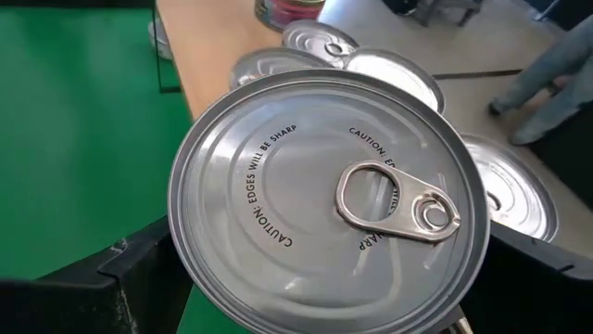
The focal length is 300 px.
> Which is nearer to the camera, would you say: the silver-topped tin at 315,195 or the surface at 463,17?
The silver-topped tin at 315,195
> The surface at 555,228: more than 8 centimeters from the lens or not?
Yep
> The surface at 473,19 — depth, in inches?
127.0 inches
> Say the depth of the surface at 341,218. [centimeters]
8.1 centimeters
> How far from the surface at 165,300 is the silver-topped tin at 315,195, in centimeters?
4.7 centimeters
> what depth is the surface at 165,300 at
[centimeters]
7.6 centimeters
